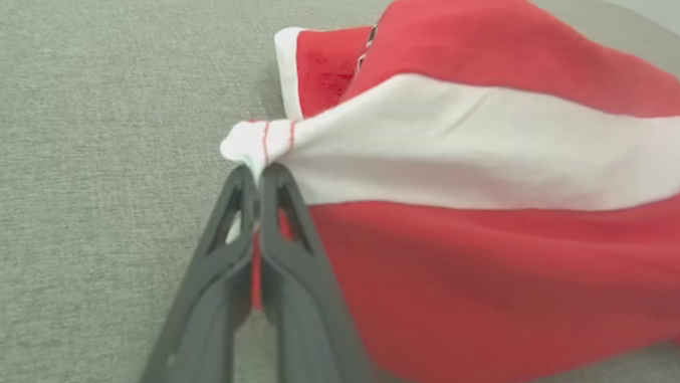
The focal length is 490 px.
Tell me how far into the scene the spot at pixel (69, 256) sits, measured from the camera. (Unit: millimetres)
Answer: 158 mm
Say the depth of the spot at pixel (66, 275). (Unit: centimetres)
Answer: 15.4 cm
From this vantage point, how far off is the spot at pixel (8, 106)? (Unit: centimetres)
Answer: 19.3 cm
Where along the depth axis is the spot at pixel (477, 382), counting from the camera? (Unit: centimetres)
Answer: 16.6 cm
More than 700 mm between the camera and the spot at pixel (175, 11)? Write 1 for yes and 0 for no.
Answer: 0
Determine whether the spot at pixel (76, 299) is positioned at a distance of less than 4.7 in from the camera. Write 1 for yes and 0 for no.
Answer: 0
